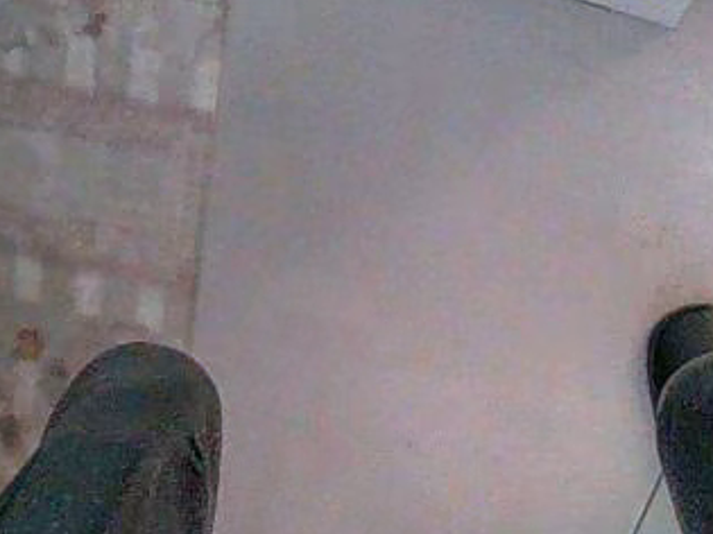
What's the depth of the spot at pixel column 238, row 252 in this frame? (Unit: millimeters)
Somewhere near 667 mm.

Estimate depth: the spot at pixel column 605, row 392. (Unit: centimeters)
60.5 cm from the camera.

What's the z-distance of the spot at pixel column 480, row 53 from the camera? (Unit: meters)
0.607 m.

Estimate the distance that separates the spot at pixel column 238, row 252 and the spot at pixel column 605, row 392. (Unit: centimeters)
About 27.4 cm, straight-line.

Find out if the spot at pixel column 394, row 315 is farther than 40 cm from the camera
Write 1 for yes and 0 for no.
1

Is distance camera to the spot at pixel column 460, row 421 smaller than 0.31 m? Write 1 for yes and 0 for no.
0

